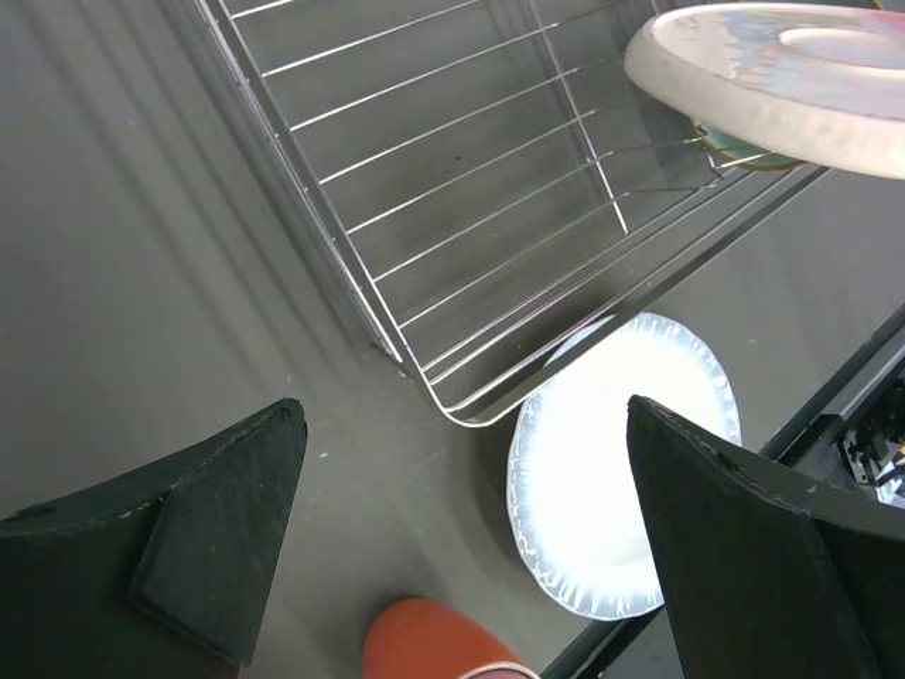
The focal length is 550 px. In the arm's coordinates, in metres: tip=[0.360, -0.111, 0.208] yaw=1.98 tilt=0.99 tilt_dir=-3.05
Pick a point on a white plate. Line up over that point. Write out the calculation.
White plate: at (576, 522)
Going straight down, the gripper lands at: (325, 387)
Gap right in the image ≈ 0.175 m
Gap up in the image ≈ -0.098 m
Image right, in the arm's axes = (cos(yaw), sin(yaw)) = (cos(1.98), sin(1.98)) = (-0.398, 0.917)
Image up, in the arm's axes = (-sin(yaw), cos(yaw)) = (-0.917, -0.398)
Move = gap right × image right + gap up × image up = 0.175 × (-0.398, 0.917) + (-0.098) × (-0.917, -0.398) = (0.020, 0.199) m
Goal = tip + move = (0.360, -0.111) + (0.020, 0.199) = (0.380, 0.088) m
Distance to move = √(0.020² + 0.199²) = 0.200 m
Already lined up (within 0.02 m)? 0.200 ≥ 0.02, so no
